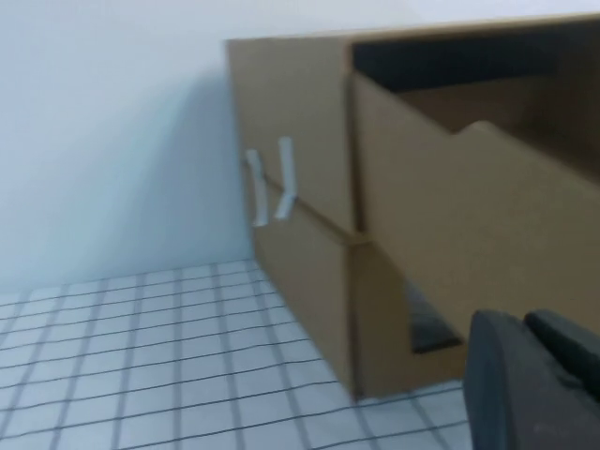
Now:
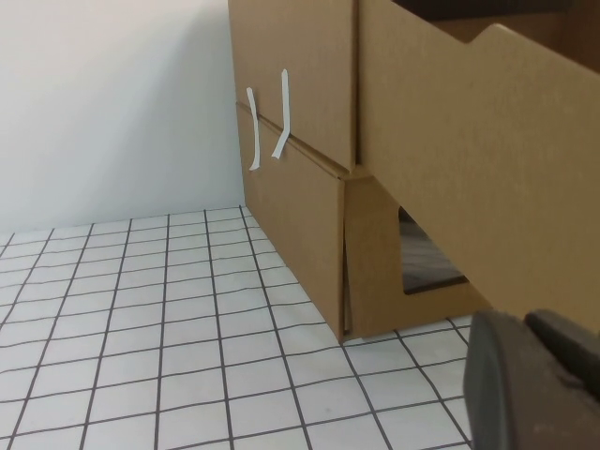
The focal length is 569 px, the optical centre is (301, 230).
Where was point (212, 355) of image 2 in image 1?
[229, 416]
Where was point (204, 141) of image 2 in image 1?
[213, 197]
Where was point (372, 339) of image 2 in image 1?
[385, 399]
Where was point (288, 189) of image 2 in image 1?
[298, 248]
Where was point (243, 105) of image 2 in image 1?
[247, 164]
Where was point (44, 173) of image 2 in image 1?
[57, 231]
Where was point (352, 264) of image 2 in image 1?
[364, 326]
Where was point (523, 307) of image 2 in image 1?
hidden
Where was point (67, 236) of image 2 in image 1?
[79, 293]
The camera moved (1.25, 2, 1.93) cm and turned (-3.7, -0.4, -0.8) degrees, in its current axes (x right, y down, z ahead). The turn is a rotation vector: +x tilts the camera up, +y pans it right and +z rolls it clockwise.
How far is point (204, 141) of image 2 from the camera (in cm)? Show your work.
Same point in image 1: (213, 197)
Lens distortion: small
With the camera's turn undone = (213, 197) rotated by (3.7, 0.4, 0.8) degrees = (217, 159)
Shift in y = 159 − 141 = 18 px
Pixels from centre = 159 − 230 = -71 px
Depth = (focal length × move down − pixels from centre × move ahead) / shift = (569 × 2 − (-71) × 1.93) / 18 = (1138 − (-137.03)) / 18 = 1275.03 / 18 = 70.8 cm
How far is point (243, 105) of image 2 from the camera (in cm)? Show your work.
Same point in image 1: (247, 164)
Lens distortion: small
With the camera's turn undone = (247, 164) rotated by (3.7, 0.4, 0.8) degrees = (252, 126)
Shift in y = 126 − 105 = 21 px
Pixels from centre = 126 − 230 = -104 px
Depth = (focal length × move down − pixels from centre × move ahead) / shift = (569 × 2 − (-104) × 1.93) / 21 = (1138 − (-200.72)) / 21 = 1338.72 / 21 = 63.7 cm
